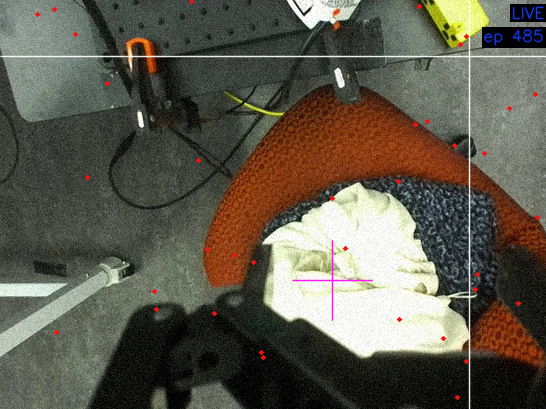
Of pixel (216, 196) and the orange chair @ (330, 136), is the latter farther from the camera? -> No
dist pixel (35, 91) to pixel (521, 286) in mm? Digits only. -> 591
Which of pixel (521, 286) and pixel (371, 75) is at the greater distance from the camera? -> pixel (371, 75)
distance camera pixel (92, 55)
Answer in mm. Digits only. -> 521
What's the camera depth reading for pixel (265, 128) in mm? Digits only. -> 1238
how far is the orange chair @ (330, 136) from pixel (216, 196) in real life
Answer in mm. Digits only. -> 682
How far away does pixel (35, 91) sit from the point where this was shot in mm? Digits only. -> 552
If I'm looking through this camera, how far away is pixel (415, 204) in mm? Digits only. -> 615
